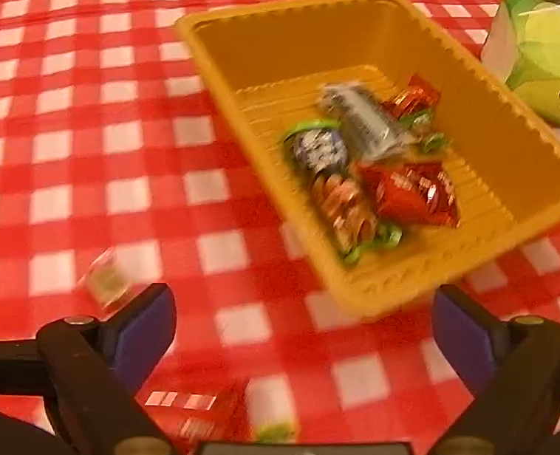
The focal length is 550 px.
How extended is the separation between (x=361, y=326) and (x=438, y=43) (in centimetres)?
25.0

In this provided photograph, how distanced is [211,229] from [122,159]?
3.56 inches

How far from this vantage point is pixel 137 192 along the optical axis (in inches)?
14.73

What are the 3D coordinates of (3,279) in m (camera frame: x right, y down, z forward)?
(-0.175, 0.037, 0.318)

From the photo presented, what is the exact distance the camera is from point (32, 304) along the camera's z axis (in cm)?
31.1

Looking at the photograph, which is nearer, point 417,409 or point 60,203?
point 417,409

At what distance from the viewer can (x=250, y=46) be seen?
43.0 cm

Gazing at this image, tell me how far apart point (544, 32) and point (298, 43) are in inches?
8.70

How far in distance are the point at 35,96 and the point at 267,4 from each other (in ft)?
0.687

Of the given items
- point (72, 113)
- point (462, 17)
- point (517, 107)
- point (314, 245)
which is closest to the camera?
point (314, 245)

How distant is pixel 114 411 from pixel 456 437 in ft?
0.153

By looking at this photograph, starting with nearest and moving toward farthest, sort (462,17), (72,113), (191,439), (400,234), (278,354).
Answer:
(191,439), (278,354), (400,234), (72,113), (462,17)

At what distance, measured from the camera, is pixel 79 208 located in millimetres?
360

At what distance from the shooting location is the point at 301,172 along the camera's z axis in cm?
39.6

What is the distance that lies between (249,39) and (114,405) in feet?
1.292

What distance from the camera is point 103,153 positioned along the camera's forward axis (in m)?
0.392

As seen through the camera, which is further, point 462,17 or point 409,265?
point 462,17

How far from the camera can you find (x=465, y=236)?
0.378 meters

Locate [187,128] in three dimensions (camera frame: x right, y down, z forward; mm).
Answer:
(-72, -76, 417)

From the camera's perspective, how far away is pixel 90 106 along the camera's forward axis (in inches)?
16.44

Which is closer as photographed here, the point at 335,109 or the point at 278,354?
the point at 278,354

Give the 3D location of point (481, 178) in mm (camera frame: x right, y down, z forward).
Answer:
(159, -37, 414)

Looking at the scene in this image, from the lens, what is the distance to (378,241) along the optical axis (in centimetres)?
35.6
